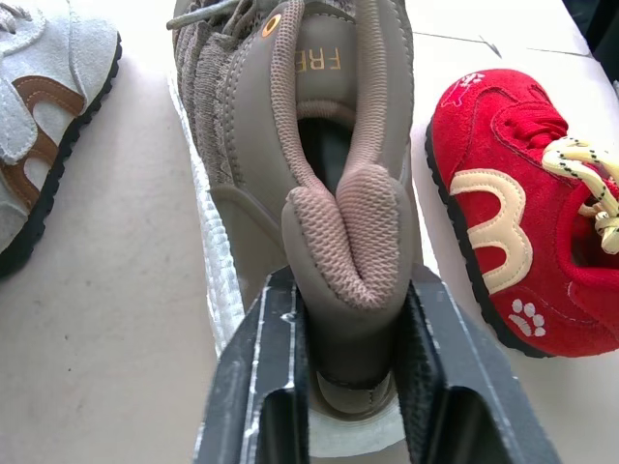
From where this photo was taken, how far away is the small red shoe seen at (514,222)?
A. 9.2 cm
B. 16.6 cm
B
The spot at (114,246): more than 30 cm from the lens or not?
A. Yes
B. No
B
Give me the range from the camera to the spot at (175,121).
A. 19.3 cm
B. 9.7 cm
A
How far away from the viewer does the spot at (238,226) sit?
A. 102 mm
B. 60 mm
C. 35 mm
A
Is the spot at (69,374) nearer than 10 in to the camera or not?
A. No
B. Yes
B
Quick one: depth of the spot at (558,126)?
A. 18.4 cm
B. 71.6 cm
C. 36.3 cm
A
